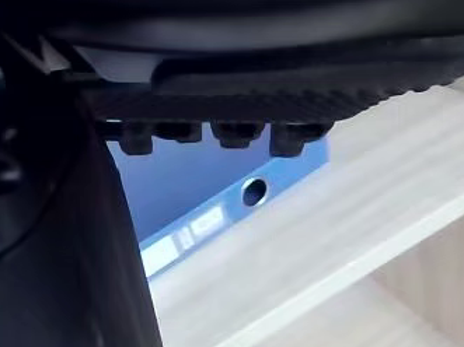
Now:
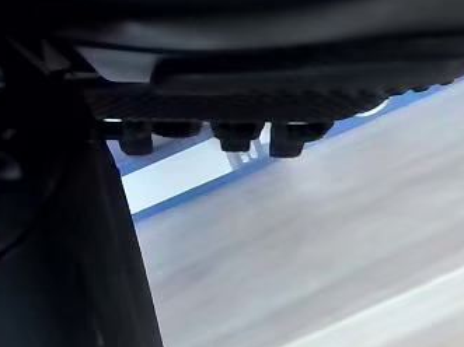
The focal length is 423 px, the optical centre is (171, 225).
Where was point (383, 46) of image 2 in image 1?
on the gripper
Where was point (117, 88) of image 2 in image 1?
on the gripper
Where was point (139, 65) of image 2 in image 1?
on the gripper
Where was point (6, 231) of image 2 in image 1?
on the gripper
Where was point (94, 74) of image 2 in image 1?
on the gripper
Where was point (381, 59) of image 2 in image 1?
on the gripper
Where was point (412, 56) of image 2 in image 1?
on the gripper
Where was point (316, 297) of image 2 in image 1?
out of view
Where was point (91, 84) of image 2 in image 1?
on the gripper
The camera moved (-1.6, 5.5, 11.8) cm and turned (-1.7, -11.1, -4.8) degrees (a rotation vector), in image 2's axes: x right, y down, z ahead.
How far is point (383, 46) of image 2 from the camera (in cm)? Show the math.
Match in image 1: it moves with the camera, so can't triangulate
Depth: about 4.9 cm
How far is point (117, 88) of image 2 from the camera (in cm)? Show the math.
Match in image 1: it moves with the camera, so can't triangulate
Depth: about 6.5 cm
